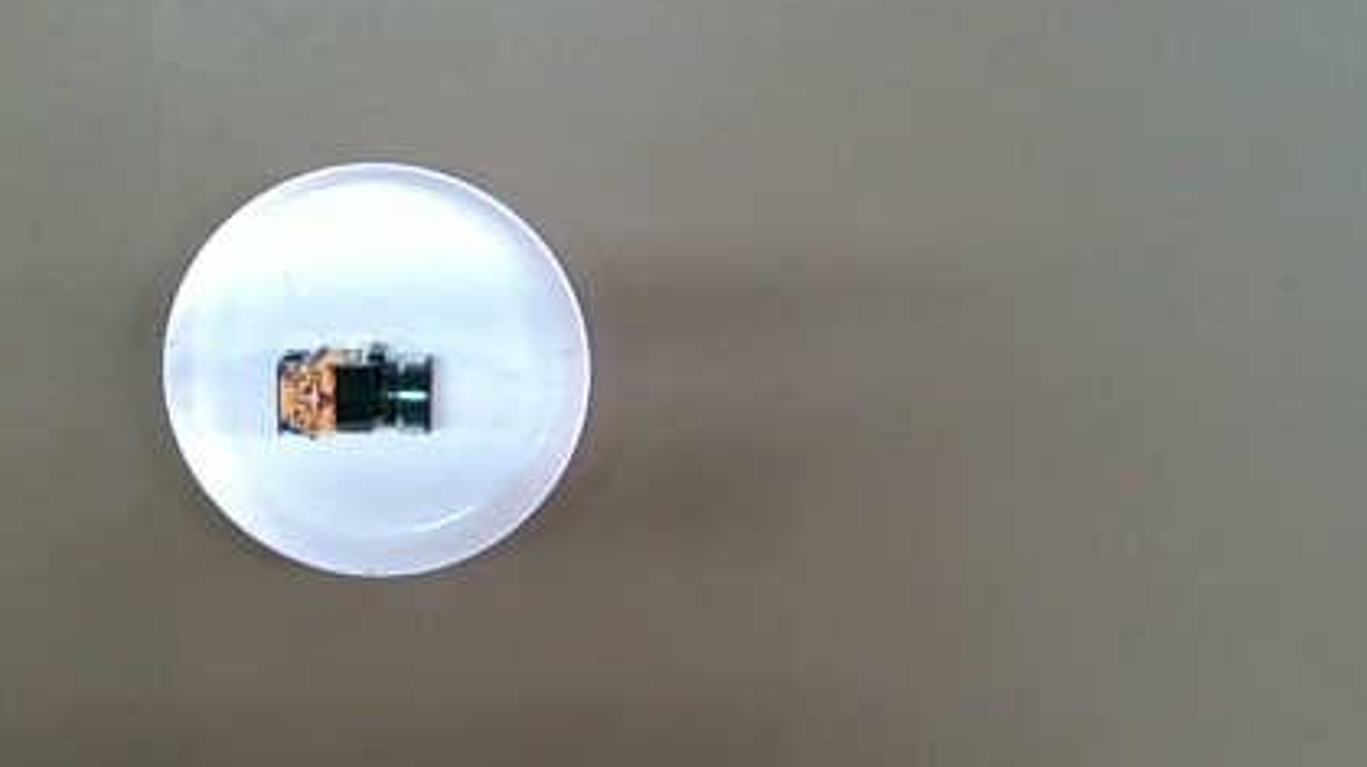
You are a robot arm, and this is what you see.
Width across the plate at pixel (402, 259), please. 184 millimetres.
